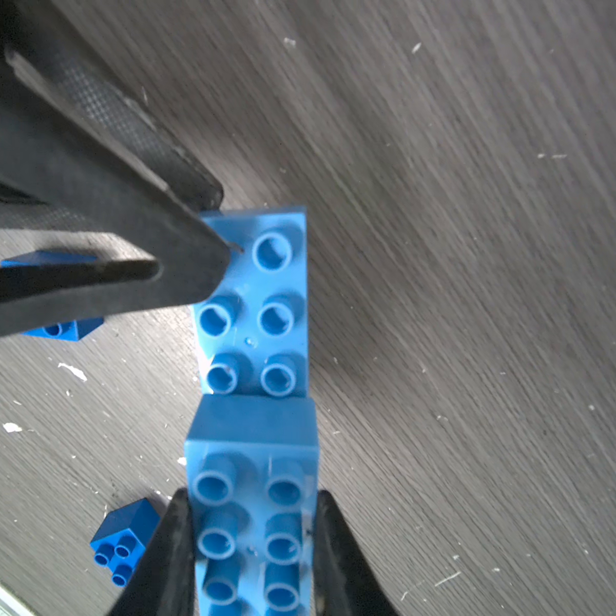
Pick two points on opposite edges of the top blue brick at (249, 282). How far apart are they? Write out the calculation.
True size ≈ 4.4 cm
Edge pixels: (249, 213), (250, 394)
Apparent size = √((250 - 249)² + (394 - 213)²) = 181 px
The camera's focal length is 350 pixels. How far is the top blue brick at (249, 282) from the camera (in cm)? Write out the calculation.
Distance = focal length · true size / apparent size = 350 · 4.4 / 181 = 8.5 cm
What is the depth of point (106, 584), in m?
0.231
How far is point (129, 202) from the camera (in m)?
0.061
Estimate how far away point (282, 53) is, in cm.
12.1
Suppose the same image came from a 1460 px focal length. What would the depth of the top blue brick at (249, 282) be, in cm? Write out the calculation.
Distance = focal length · true size / apparent size = 1460 · 4.4 / 181 = 35.5 cm
